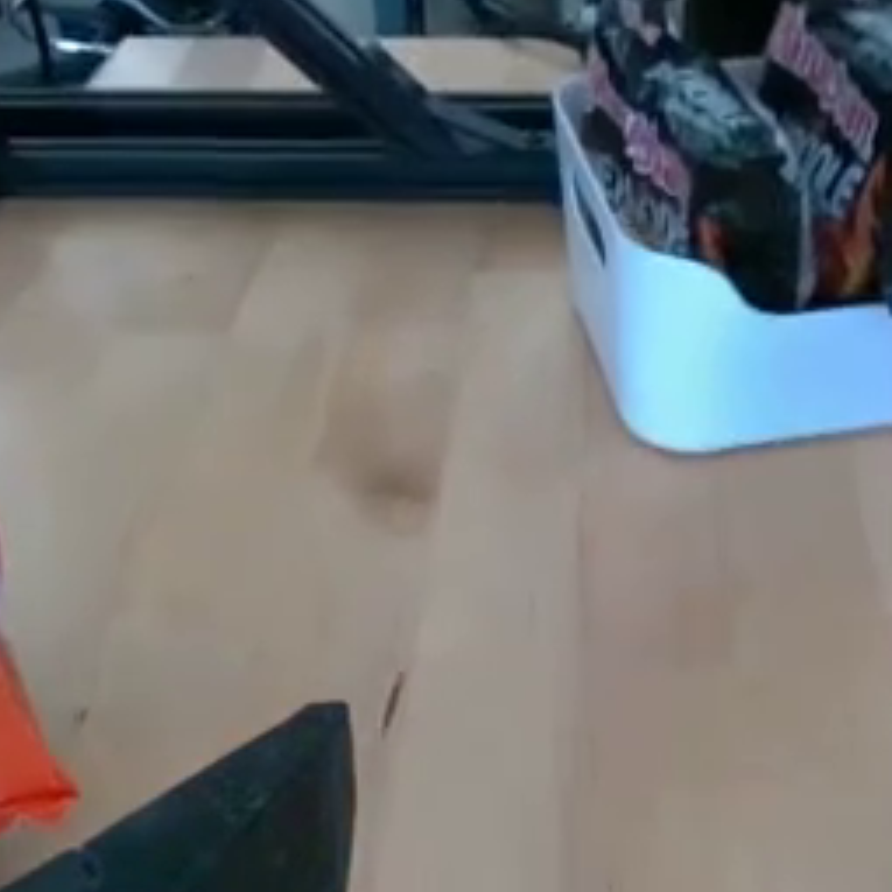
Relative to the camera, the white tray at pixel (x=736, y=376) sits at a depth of 36 cm.
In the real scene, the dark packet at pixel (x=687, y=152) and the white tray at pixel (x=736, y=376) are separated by 7 cm, point to point.
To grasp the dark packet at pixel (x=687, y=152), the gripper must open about 5 cm.
